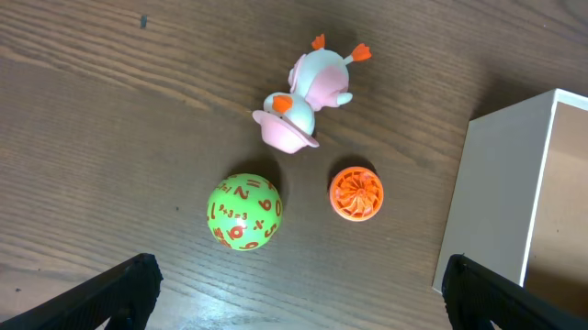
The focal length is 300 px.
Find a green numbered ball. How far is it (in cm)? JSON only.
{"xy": [243, 210], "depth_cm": 23.1}
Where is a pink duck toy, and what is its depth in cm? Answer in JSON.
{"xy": [319, 74], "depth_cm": 26.7}
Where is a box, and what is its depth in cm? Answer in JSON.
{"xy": [517, 227], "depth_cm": 21.9}
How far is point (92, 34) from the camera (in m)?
0.30
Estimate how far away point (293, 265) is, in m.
0.29
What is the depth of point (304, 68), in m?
0.27
